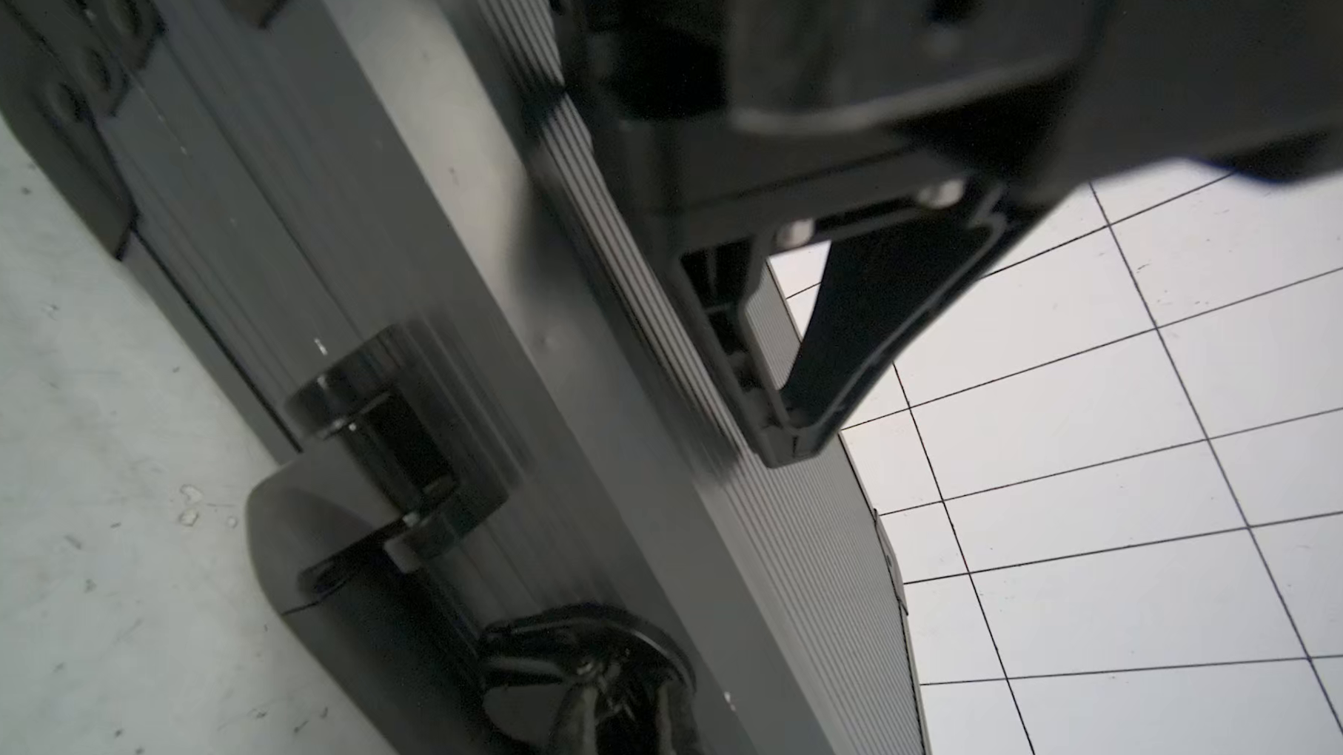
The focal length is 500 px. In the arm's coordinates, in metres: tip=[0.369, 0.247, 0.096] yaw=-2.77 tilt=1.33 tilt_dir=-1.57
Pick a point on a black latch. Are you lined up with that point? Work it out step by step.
Black latch: pixel (585, 639)
Where the gripper would land, going straight down: (626, 711)
Error right in the image ≈ -0.010 m
Error up in the image ≈ 0.010 m
Image right, in the arm's axes = (cos(yaw), sin(yaw)) = (cos(-2.77), sin(-2.77)) = (-0.932, -0.363)
Image up, in the arm's axes = (-sin(yaw), cos(yaw)) = (0.363, -0.932)
Move = error right · image right + error up · image up = -0.010 · (-0.932, -0.363) + 0.010 · (0.363, -0.932) = (0.013, -0.006) m
Goal = tip + move = (0.369, 0.247) + (0.013, -0.006) = (0.382, 0.241) m
Distance to move = √(0.013² + (-0.006)²) = 0.014 m
Lined up (within 0.02 m)? 0.014 < 0.02, so yes
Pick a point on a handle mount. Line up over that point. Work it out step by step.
Handle mount: pixel (394, 442)
Where the gripper would land, going straight down: (626, 711)
Error right in the image ≈ -0.056 m
Error up in the image ≈ 0.028 m
Image right, in the arm's axes = (cos(yaw), sin(yaw)) = (cos(-2.77), sin(-2.77)) = (-0.932, -0.363)
Image up, in the arm's axes = (-sin(yaw), cos(yaw)) = (0.363, -0.932)
Move = error right · image right + error up · image up = -0.056 · (-0.932, -0.363) + 0.028 · (0.363, -0.932) = (0.062, -0.006) m
Goal = tip + move = (0.369, 0.247) + (0.062, -0.006) = (0.431, 0.241) m
Distance to move = √(0.062² + (-0.006)²) = 0.062 m
Lined up to begin with (within 0.02 m)? 0.062 ≥ 0.02, so no
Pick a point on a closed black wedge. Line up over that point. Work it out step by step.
Closed black wedge: pixel (799, 445)
Where the gripper would land, going straight down: (626, 711)
Error right in the image ≈ 0.012 m
Error up in the image ≈ 0.051 m
Image right, in the arm's axes = (cos(yaw), sin(yaw)) = (cos(-2.77), sin(-2.77)) = (-0.932, -0.363)
Image up, in the arm's axes = (-sin(yaw), cos(yaw)) = (0.363, -0.932)
Move = error right · image right + error up · image up = 0.012 · (-0.932, -0.363) + 0.051 · (0.363, -0.932) = (0.007, -0.052) m
Goal = tip + move = (0.369, 0.247) + (0.007, -0.052) = (0.376, 0.195) m
Distance to move = √(0.007² + (-0.052)²) = 0.052 m
Lined up to begin with (within 0.02 m)? 0.052 ≥ 0.02, so no
